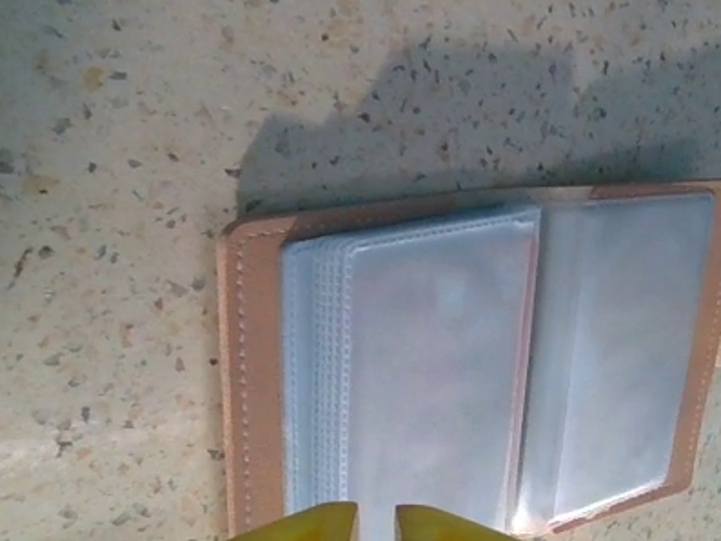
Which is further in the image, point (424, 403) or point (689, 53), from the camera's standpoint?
point (689, 53)

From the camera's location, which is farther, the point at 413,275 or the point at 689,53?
the point at 689,53

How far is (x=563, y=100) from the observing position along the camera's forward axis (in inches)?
7.07

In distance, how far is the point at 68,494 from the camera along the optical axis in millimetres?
132

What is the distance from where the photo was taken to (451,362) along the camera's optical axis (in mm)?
160

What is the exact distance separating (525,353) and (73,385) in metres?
0.104

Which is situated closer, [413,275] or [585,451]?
[413,275]

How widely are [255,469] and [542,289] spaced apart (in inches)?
3.17

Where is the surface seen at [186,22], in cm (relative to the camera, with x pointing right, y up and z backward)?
(-3.0, 4.3, -12.3)

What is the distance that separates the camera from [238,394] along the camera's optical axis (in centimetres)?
14.1

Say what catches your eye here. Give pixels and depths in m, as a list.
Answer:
- open card holder (422, 374): 0.156 m
- tabletop (60, 120): 0.116 m

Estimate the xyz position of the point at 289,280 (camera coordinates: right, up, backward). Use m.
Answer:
(-0.014, -0.002, -0.137)

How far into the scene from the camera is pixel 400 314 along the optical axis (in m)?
0.148

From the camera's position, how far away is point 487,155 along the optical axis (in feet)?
0.556

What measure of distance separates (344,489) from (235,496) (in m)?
0.023

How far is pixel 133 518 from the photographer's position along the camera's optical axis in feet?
0.464

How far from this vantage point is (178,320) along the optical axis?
13.6cm
